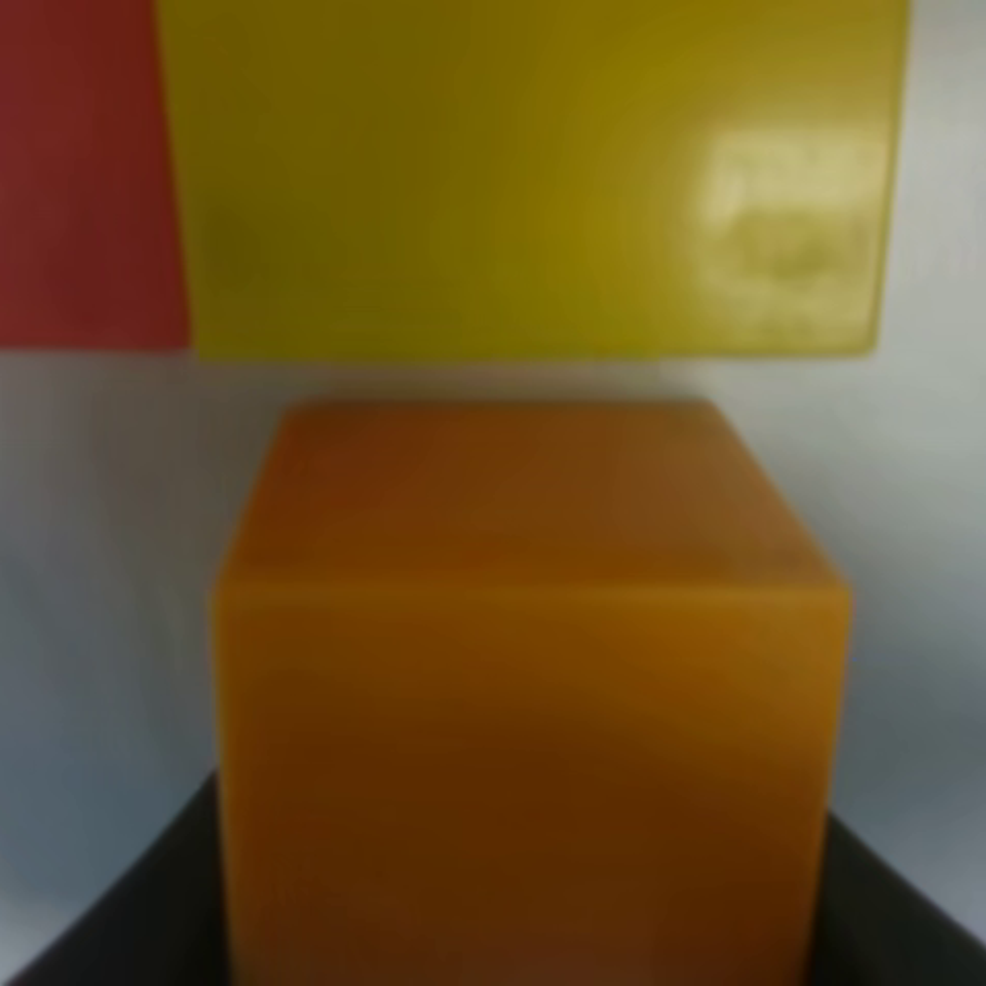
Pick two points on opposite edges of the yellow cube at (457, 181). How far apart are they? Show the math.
True size ~ 4.1 cm
Edge pixels: (175, 181), (892, 181)
Apparent size = 892 - 175 = 717 px
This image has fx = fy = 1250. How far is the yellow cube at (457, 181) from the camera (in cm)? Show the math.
Distance from the camera = focal length * true size / apparent size = 1250 * 4.1 / 717 = 7.1 cm
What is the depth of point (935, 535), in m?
0.116
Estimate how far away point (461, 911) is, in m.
0.085
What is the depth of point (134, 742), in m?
0.129
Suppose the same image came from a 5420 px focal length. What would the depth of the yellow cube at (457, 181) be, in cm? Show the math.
Distance from the camera = focal length * true size / apparent size = 5420 * 4.1 / 717 = 31.0 cm
